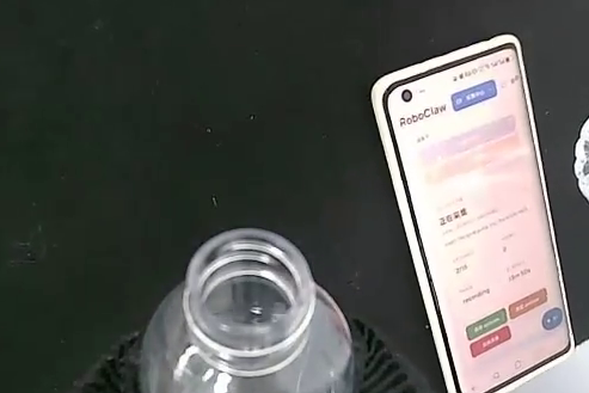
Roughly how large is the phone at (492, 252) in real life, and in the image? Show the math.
True size ~ 15.8 cm
Opposite edges: (441, 56), (525, 377)
Size in the image = sqrt((525 - 441)**2 + (377 - 56)**2) = 332 px
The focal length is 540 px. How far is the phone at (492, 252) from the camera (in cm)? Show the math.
Depth = focal length * true size / size in the image = 540 * 15.8 / 332 = 25.7 cm
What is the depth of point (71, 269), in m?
0.20
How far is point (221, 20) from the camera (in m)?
0.20
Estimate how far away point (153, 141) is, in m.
0.20
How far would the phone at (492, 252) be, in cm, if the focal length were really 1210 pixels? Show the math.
Depth = focal length * true size / size in the image = 1210 * 15.8 / 332 = 57.6 cm
